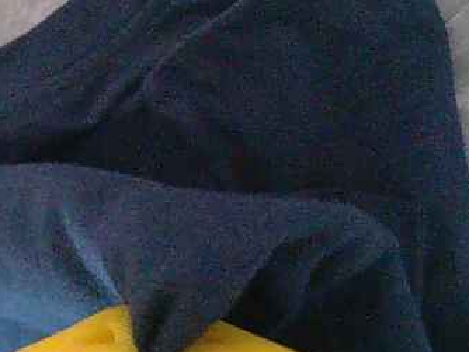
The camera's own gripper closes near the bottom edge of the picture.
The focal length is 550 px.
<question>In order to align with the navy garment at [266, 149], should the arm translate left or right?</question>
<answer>right</answer>
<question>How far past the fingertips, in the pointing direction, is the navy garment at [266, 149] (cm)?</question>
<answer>~8.8 cm</answer>
